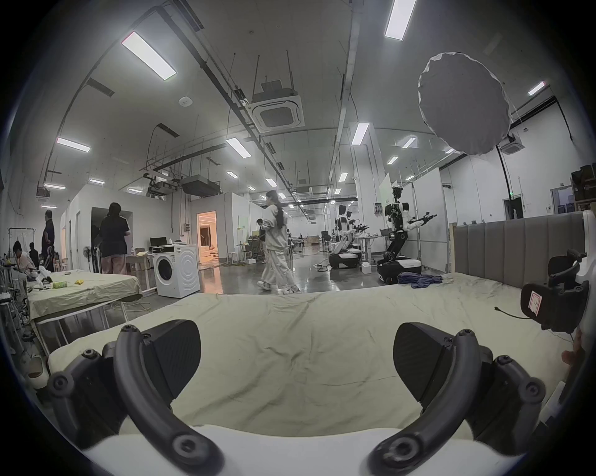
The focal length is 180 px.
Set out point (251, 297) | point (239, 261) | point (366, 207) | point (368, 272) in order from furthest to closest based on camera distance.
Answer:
point (239, 261)
point (366, 207)
point (368, 272)
point (251, 297)

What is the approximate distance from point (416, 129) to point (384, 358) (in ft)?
29.365

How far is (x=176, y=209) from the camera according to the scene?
6.802 meters

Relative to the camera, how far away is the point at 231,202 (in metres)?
7.194

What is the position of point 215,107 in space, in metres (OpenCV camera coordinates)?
(-2.679, -4.286, 4.272)

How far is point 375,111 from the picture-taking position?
502.5 cm

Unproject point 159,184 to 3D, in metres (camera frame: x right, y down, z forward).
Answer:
(-5.799, -2.271, 5.689)

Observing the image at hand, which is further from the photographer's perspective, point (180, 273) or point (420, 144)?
point (420, 144)

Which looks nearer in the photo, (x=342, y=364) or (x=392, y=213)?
(x=342, y=364)

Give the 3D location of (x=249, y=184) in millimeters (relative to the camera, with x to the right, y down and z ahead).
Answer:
(-2398, -2721, 8288)

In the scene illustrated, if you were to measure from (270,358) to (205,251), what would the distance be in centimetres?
794.2

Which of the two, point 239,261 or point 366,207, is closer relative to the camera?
point 366,207

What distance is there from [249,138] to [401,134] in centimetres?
668.6

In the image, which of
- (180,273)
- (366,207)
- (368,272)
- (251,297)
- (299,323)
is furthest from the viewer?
(366,207)

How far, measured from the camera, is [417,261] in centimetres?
243.0

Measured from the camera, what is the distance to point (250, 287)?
10.917 ft

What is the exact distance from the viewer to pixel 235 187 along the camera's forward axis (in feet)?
26.329

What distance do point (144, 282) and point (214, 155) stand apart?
646.8 cm

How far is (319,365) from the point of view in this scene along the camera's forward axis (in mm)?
392

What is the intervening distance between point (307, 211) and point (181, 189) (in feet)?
20.088

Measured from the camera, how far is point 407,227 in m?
2.379

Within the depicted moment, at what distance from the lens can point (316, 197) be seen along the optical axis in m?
8.409

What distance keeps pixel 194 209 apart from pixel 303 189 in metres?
5.410
